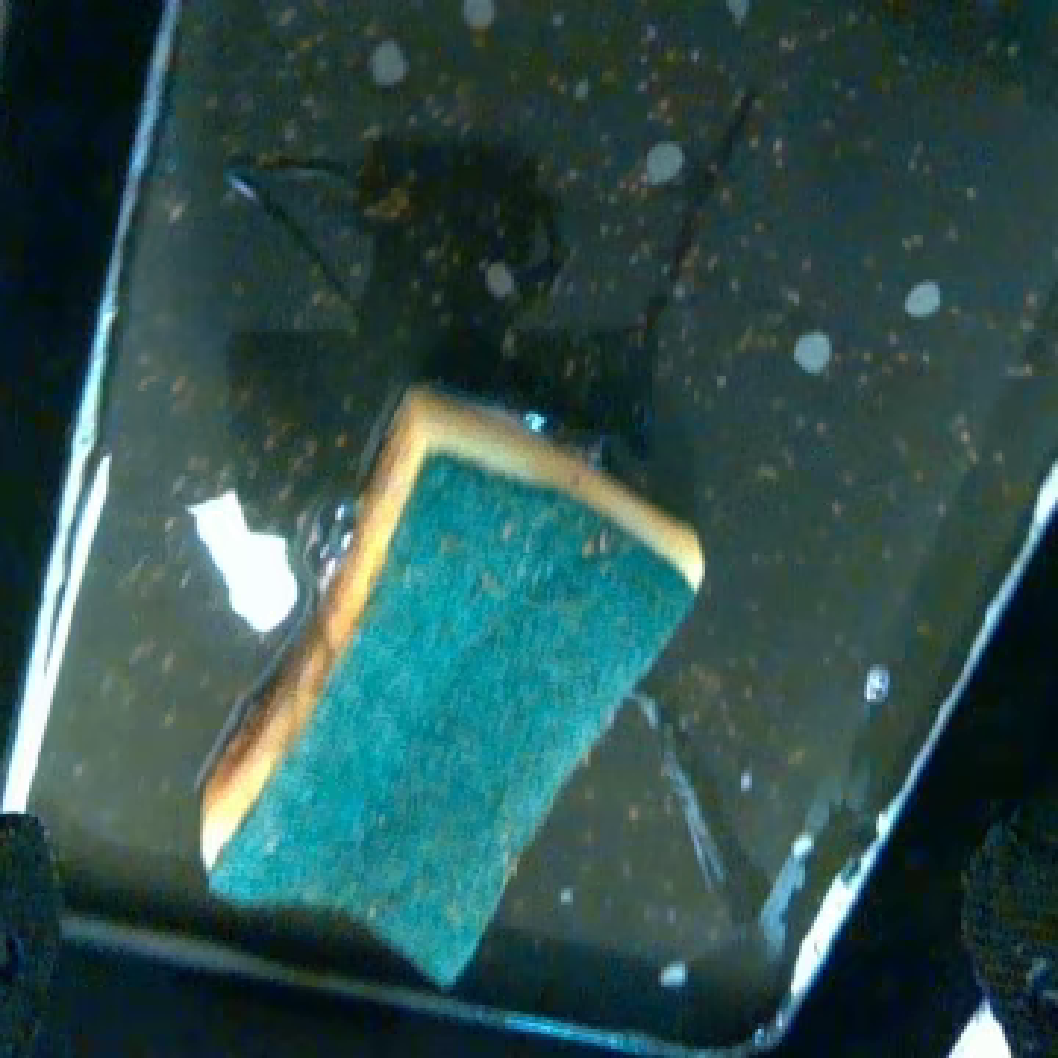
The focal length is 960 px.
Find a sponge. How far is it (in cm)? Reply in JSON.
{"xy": [462, 692], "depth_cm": 15.3}
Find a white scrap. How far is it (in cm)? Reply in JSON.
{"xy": [248, 559], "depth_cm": 17.4}
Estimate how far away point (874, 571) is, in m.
0.18
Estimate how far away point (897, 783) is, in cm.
19.9
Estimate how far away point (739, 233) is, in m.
0.16
